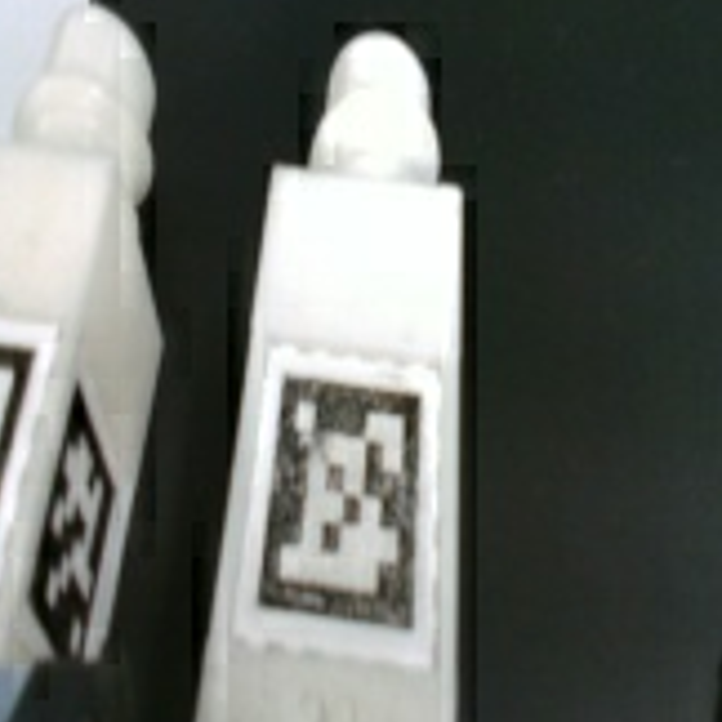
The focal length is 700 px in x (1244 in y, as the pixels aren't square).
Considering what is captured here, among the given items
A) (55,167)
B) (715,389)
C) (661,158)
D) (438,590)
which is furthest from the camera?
(661,158)

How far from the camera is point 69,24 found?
0.441 feet

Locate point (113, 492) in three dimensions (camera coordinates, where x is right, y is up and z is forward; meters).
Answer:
(-0.041, -0.012, 0.117)

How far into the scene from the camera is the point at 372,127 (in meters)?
0.120

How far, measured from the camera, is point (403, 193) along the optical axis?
11.0 centimetres

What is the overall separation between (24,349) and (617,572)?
0.316ft

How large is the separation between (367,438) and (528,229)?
0.065 metres

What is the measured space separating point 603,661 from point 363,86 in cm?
6.8

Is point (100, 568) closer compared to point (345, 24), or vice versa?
point (100, 568)

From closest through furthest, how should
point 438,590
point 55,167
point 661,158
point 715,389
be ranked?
point 438,590, point 55,167, point 715,389, point 661,158

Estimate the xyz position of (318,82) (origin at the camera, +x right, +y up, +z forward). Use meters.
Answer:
(-0.010, 0.036, 0.161)

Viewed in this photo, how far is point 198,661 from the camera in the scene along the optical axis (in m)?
0.116

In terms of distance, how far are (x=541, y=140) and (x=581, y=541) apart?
55 millimetres

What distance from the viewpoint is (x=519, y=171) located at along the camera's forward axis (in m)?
0.152

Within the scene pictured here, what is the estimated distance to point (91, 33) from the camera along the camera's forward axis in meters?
0.133

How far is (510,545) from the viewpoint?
12.3 centimetres

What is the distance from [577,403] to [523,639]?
1.18 inches

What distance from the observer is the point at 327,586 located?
88 mm

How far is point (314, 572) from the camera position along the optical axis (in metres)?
0.089

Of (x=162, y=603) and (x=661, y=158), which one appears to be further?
(x=661, y=158)

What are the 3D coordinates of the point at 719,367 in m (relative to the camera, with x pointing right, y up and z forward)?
(0.069, -0.001, 0.135)

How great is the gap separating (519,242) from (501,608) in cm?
4.7
